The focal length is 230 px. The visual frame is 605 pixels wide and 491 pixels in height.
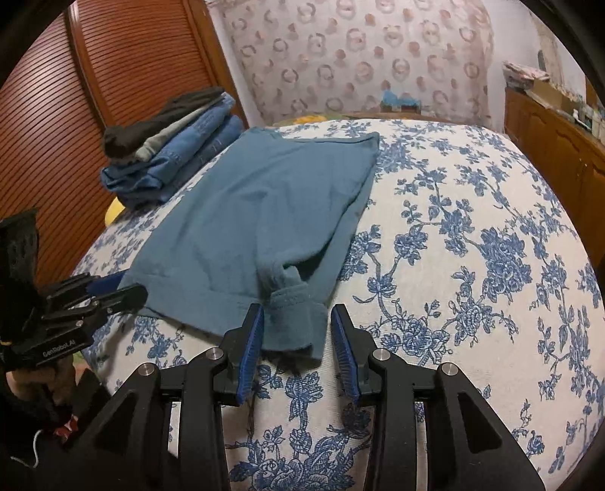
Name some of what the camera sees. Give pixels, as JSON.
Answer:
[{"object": "louvred wooden door", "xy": [76, 113]}]

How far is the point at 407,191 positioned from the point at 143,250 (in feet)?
0.868

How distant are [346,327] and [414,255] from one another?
8.0cm

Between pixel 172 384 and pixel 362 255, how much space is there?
135mm

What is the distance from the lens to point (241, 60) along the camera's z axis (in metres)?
1.614

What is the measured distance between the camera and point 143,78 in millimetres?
633

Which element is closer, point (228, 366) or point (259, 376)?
point (228, 366)

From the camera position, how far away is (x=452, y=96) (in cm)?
125.1

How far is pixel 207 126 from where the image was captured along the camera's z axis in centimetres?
34.0

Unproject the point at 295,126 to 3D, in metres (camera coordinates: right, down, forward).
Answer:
(-0.002, -0.230, 0.390)

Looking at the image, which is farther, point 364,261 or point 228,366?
point 364,261

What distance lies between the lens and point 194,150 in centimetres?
33.0

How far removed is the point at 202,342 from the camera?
0.451 feet

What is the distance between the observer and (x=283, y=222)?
187 mm

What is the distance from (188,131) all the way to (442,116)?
2.031 m

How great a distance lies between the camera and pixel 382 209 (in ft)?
0.596

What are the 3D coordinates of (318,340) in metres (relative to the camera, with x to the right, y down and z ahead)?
(0.012, 0.047, 0.115)

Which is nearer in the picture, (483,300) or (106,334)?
(483,300)
